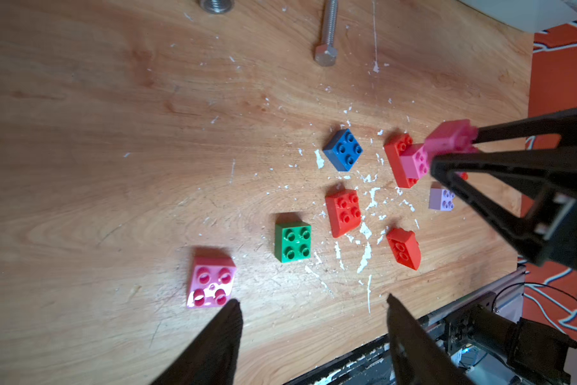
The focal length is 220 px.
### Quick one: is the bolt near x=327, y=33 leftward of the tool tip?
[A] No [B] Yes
A

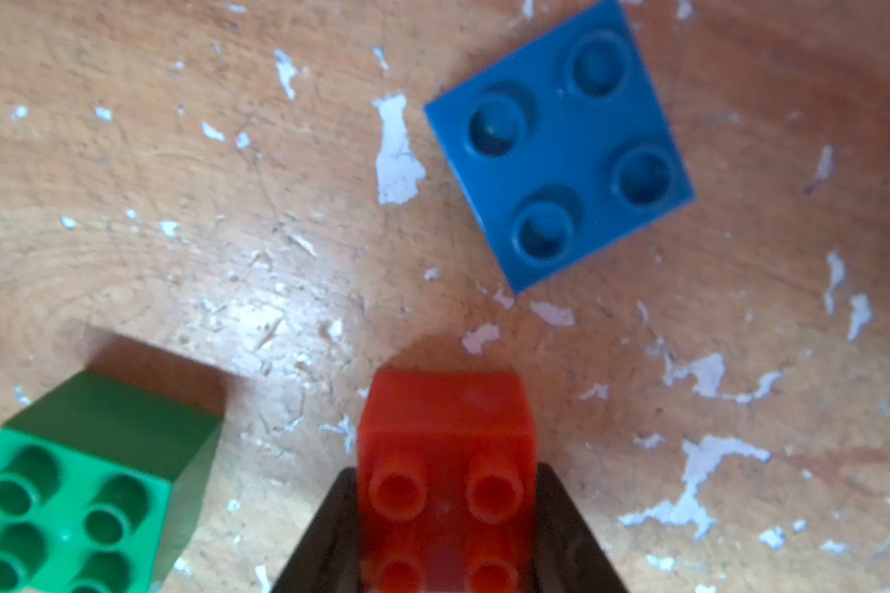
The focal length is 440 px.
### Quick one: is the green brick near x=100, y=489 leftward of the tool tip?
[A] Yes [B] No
A

